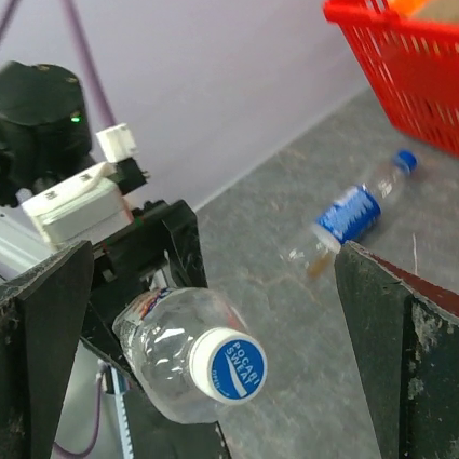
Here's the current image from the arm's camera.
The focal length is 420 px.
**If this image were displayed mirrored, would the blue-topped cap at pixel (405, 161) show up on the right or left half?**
left

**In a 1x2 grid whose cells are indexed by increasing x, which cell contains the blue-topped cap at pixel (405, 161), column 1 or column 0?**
column 1

